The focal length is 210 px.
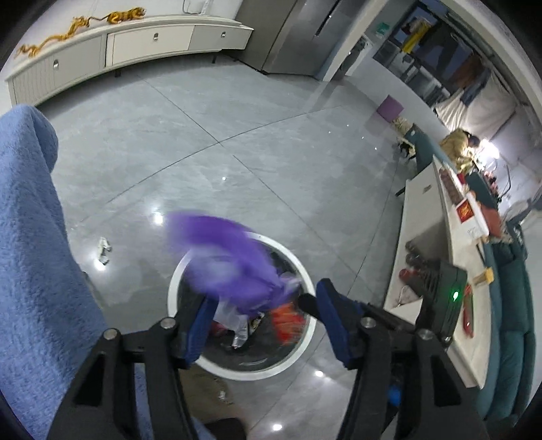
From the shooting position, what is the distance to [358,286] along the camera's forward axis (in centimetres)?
76.0

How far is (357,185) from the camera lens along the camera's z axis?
109.8 cm

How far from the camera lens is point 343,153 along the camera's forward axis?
1216mm

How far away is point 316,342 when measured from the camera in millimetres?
586

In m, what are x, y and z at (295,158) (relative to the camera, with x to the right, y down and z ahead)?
(0.137, -0.339, 0.975)

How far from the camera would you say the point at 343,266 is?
30.46 inches

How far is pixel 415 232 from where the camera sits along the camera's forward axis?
2.445 ft

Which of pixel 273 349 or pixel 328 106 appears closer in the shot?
pixel 273 349

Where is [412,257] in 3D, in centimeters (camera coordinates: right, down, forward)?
(61.1, 12.3, 72.0)

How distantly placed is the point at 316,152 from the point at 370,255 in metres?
0.626

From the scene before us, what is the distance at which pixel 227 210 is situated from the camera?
0.691 meters

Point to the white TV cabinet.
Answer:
(136, 41)

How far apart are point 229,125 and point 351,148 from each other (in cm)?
88.3

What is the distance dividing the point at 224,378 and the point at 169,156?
76.8 centimetres

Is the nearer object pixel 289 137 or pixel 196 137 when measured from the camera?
pixel 196 137

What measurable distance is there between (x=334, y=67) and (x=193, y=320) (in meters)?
2.866

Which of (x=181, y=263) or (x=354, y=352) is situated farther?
(x=181, y=263)

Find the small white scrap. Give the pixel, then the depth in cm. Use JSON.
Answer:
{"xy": [103, 250], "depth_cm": 45.9}

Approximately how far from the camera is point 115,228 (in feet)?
1.658
